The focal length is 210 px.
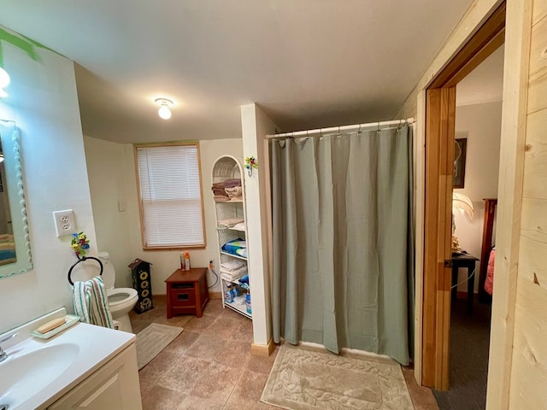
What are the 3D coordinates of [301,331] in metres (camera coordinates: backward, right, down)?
(-1.88, 0.25, 1.16)

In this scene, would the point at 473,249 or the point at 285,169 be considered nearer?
the point at 285,169

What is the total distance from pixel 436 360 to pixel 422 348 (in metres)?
0.10

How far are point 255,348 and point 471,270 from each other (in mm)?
2415

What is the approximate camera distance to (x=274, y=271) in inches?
73.3

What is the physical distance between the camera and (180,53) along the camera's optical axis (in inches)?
40.4

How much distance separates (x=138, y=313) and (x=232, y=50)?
2.97m

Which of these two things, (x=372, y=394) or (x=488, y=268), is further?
(x=488, y=268)

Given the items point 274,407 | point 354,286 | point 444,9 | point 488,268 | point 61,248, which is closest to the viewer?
point 444,9

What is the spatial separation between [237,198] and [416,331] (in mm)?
1907

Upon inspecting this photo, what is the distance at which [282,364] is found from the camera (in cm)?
169

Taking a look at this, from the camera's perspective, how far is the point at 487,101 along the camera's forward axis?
2.10 metres

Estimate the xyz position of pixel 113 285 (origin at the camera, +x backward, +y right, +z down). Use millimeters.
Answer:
(-2170, -1691, 852)

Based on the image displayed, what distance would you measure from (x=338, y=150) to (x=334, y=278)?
1.06 m

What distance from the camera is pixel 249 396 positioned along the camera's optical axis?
1.43 metres

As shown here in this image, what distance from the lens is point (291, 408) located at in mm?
1336

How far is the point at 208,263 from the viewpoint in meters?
2.86

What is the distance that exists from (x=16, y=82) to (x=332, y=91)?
67.1 inches

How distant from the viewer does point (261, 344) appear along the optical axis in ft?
5.92

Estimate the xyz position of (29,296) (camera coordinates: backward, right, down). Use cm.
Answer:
(-94, -111, 42)

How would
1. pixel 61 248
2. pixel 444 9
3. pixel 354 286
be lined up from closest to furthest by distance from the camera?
pixel 444 9
pixel 61 248
pixel 354 286

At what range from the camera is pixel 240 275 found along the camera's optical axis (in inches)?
95.4

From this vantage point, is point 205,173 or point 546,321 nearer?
point 546,321
